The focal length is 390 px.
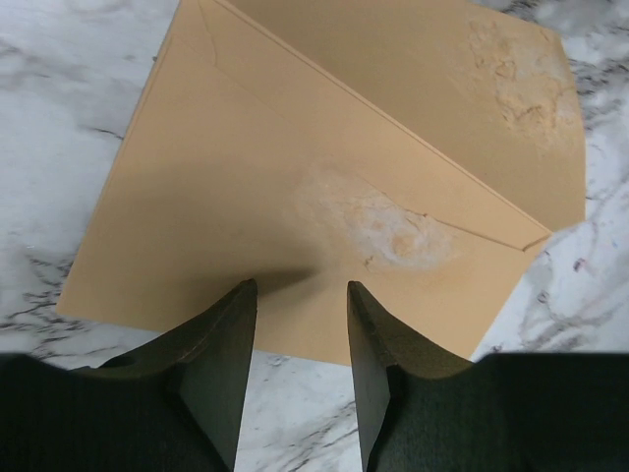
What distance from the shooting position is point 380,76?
139 mm

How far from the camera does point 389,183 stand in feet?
0.524

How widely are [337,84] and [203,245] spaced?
0.242 ft

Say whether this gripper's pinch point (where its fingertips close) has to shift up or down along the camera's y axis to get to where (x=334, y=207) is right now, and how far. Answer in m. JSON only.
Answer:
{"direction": "up", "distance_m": 0.032}

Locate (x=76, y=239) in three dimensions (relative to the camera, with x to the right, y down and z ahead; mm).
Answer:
(-75, 0, 119)

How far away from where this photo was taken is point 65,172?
0.365 feet

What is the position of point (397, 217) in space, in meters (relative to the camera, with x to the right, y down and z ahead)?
(0.035, -0.010, 0.169)

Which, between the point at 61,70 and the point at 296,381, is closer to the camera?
the point at 61,70

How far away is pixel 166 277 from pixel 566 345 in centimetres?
30.3

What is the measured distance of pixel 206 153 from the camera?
0.415ft

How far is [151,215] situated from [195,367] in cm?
6.8

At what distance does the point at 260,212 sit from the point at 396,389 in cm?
9.2

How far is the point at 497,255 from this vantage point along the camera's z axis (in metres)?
0.212

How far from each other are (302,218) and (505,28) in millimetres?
113

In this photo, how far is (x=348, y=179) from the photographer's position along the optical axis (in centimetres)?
15.0

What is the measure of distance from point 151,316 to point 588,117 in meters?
0.232

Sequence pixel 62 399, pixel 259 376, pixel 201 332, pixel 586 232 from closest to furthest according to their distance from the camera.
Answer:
pixel 62 399, pixel 201 332, pixel 259 376, pixel 586 232

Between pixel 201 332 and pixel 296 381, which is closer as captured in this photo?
pixel 201 332

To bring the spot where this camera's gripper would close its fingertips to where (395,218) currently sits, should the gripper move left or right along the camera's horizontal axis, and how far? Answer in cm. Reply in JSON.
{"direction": "right", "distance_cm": 4.1}

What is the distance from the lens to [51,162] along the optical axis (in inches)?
4.28

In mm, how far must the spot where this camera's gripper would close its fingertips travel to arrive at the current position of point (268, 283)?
15

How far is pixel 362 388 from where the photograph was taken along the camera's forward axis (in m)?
0.106

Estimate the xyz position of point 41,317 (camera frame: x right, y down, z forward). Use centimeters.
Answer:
(-8.9, 2.5, 12.3)

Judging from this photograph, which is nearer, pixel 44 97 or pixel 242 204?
pixel 44 97

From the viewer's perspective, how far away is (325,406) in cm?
20.1

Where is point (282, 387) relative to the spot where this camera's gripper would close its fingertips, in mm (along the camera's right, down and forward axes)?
(-10, 51, 34)

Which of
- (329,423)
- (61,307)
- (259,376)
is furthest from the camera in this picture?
(329,423)
